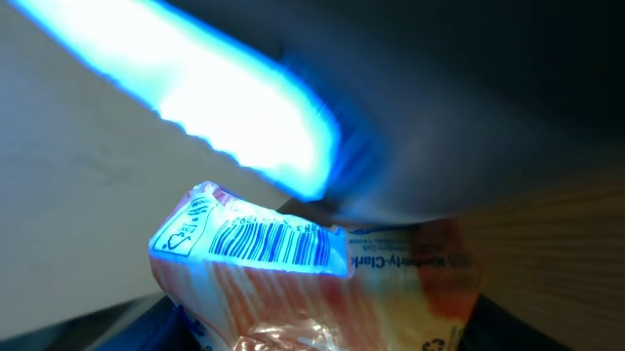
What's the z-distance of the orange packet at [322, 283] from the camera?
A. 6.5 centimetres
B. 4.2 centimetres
A. 6.5 centimetres
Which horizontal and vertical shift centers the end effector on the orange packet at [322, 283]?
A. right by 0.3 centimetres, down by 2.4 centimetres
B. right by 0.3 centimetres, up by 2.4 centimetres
B. right by 0.3 centimetres, up by 2.4 centimetres
